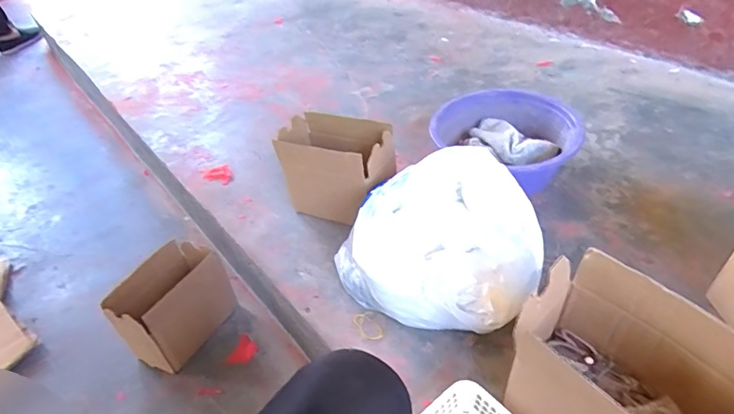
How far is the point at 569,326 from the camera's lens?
25.41 inches

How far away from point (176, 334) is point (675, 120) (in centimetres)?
119.9

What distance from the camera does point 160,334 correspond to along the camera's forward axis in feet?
2.900

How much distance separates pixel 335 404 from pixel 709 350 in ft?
1.318

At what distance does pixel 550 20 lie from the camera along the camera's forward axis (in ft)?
4.906

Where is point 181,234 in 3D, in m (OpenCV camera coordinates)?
(-0.525, 0.079, 1.301)

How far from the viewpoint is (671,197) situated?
92.2 centimetres

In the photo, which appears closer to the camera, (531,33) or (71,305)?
(71,305)

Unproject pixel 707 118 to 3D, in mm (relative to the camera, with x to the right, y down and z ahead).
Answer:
(777, -202, 1093)

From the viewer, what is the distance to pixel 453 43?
1538 mm

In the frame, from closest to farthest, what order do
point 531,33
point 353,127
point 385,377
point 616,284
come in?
point 385,377, point 616,284, point 353,127, point 531,33

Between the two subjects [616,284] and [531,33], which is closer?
[616,284]

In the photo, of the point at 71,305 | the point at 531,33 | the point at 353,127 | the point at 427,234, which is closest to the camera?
the point at 427,234

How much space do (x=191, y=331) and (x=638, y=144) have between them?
40.84 inches

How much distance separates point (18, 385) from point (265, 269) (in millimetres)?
637

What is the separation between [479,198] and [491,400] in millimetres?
314

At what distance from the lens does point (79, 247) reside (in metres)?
1.291

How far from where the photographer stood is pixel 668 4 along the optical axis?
4.047 feet

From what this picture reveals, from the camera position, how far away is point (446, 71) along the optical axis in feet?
4.530

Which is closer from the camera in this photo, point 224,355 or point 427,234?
point 427,234

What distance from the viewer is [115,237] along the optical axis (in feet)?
4.363

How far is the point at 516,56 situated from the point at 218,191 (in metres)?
0.953

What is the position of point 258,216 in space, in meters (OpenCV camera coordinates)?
(-0.234, 0.021, 0.999)
